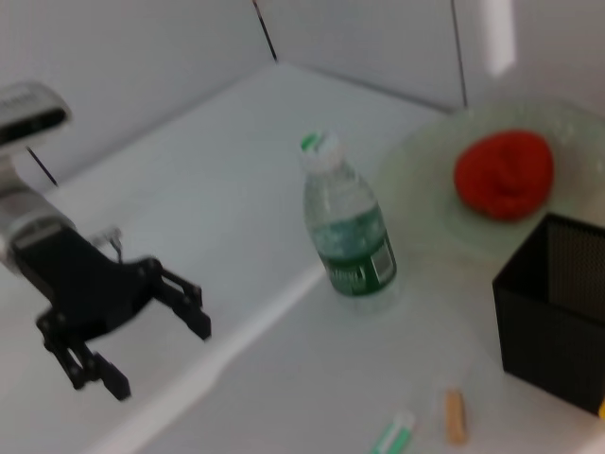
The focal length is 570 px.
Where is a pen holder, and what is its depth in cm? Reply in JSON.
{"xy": [549, 288], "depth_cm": 42.8}
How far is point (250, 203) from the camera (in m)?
0.677
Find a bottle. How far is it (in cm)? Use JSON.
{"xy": [343, 215], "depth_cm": 42.4}
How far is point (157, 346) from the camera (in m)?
0.547
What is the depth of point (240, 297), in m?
0.563
